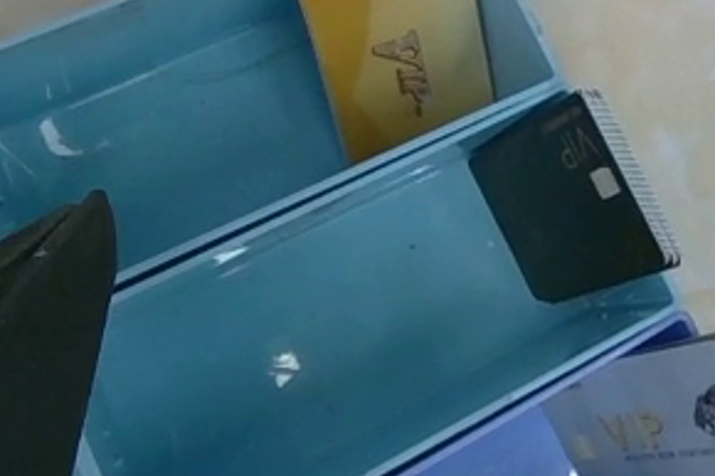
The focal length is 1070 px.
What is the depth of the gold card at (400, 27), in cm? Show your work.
Physical size ~ 5.5 cm
Opposite edges: (317, 53), (478, 4)
Size in the image = sqrt((478 - 317)**2 + (53 - 4)**2) = 168 px
Distance = focal length * physical size / size in the image = 1070 * 5.5 / 168 = 35.0 cm
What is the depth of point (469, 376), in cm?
35.7
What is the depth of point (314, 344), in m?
0.353
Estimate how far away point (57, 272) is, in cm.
12.5
